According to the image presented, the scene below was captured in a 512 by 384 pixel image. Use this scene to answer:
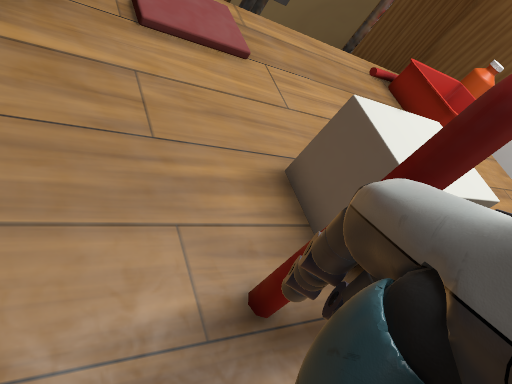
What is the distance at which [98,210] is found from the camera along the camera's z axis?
0.392 metres

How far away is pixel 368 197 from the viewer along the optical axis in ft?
0.463

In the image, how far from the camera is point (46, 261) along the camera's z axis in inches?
13.18

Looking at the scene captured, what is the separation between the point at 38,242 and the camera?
0.341m

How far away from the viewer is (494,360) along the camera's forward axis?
0.226 ft

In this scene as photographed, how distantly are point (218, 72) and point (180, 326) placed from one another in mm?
462

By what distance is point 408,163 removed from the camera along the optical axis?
0.285 metres

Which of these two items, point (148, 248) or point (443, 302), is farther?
point (148, 248)

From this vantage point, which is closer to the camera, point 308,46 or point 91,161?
point 91,161

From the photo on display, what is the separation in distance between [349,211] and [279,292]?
25.4 cm

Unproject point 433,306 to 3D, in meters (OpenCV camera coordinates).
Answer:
(0.039, 0.025, 0.086)

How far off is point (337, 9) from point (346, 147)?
2690 mm

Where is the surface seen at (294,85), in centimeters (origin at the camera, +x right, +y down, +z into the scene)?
(8.0, -22.2, 82.2)

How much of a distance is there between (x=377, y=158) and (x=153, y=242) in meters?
0.278

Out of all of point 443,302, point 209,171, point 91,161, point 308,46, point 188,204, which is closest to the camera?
point 443,302

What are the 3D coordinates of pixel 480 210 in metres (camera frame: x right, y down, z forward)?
(0.056, 0.005, 0.098)

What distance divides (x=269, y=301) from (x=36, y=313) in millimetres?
207

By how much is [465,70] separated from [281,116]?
353.2 cm

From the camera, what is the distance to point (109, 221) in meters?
0.391

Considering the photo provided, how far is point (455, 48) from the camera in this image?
364.6 centimetres

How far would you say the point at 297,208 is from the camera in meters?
0.569

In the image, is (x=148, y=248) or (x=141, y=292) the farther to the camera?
(x=148, y=248)

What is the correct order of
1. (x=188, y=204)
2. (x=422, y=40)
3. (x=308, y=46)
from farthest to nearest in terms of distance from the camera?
(x=422, y=40)
(x=308, y=46)
(x=188, y=204)
